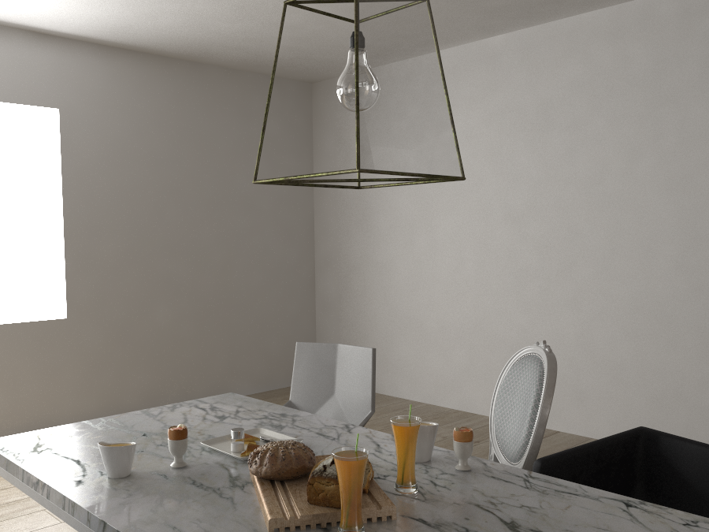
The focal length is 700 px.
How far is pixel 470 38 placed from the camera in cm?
436

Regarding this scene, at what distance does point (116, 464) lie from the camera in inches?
65.1

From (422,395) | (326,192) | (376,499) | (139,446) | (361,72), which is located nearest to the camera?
(361,72)

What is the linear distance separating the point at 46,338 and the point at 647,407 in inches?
135

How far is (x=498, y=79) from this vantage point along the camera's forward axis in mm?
4324

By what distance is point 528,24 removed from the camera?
13.4ft

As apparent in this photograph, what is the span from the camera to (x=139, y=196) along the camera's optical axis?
454cm

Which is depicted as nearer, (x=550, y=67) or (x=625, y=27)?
(x=625, y=27)

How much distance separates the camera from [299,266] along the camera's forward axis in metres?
5.50

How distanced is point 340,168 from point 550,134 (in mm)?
1773

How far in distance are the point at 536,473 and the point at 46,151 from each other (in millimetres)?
3939

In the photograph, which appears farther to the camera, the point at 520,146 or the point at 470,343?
the point at 470,343

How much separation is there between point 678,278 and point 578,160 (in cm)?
85

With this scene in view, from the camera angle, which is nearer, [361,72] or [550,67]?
[361,72]

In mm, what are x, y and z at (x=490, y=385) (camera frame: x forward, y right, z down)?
(4444, 864, 757)

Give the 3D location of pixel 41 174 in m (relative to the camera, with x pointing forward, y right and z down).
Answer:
(4.49, -2.02, -0.59)

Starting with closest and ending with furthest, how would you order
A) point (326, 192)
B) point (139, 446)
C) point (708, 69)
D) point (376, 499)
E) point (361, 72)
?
point (361, 72) → point (376, 499) → point (139, 446) → point (708, 69) → point (326, 192)

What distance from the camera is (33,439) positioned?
2.01 metres

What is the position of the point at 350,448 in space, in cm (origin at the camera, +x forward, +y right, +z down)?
(136, -1, 36)

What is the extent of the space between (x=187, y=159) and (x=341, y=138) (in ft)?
3.97

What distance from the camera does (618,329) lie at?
3.83 meters

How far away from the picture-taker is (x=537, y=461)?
1.85 meters

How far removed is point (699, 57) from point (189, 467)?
3.14 meters
